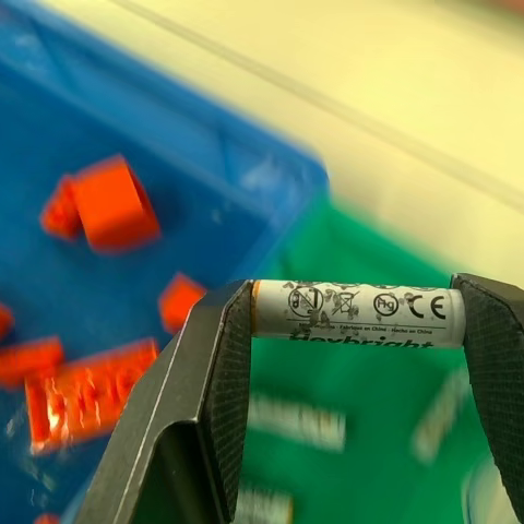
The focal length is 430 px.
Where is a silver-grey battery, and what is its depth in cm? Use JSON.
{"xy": [355, 313], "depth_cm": 9.5}
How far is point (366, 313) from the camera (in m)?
0.095
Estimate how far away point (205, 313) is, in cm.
7.7
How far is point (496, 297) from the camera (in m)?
0.079
